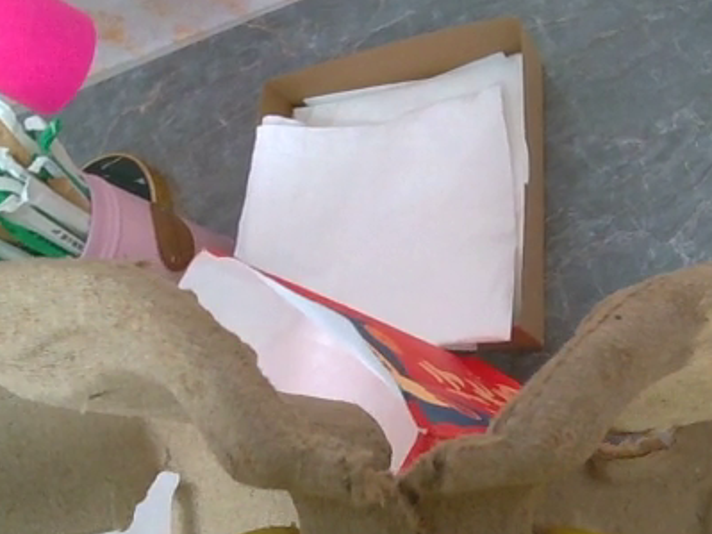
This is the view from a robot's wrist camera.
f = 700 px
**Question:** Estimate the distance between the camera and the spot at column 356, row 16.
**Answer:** 614 millimetres.

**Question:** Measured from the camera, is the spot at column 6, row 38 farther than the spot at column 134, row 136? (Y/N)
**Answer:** N.

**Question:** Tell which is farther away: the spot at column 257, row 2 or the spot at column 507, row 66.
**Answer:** The spot at column 257, row 2.

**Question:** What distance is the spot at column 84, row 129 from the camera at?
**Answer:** 773 millimetres.

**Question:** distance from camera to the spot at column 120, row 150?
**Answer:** 729 millimetres.

